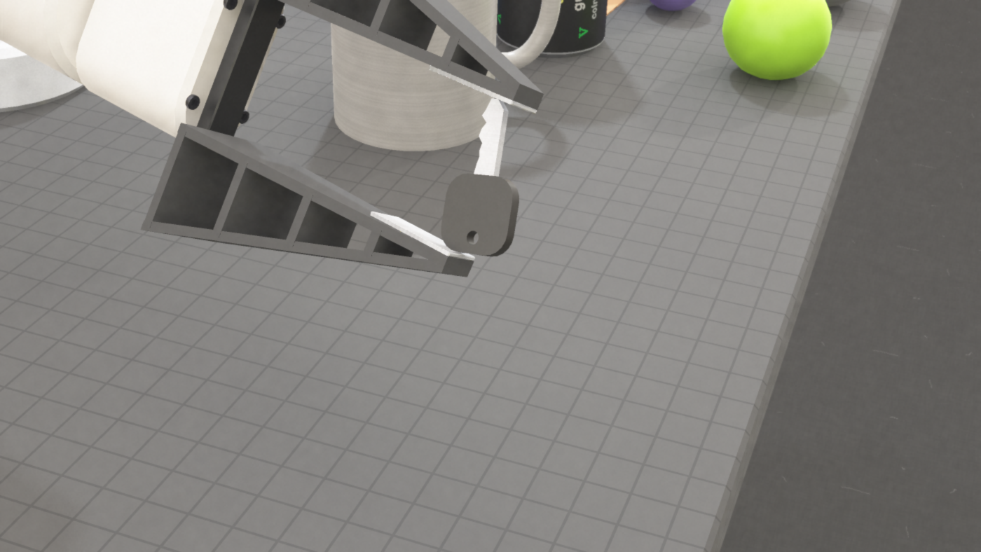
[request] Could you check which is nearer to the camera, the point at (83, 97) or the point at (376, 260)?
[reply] The point at (376, 260).
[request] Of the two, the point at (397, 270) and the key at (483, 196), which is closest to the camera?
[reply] The key at (483, 196).
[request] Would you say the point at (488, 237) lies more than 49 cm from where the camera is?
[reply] No.
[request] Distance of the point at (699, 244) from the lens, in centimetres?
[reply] 59.5 cm.
